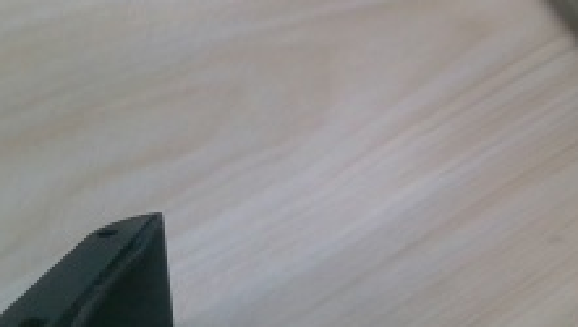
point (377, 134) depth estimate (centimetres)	15.5
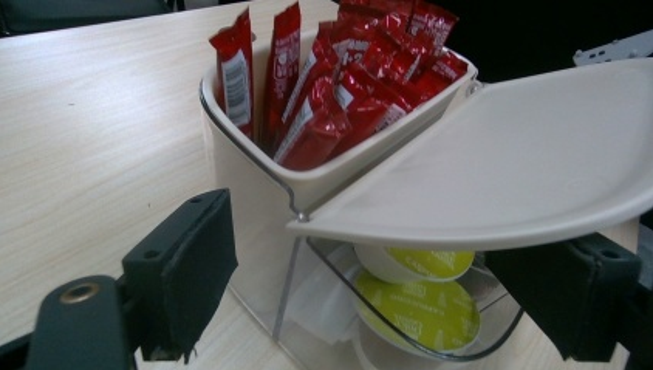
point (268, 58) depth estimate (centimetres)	14.6
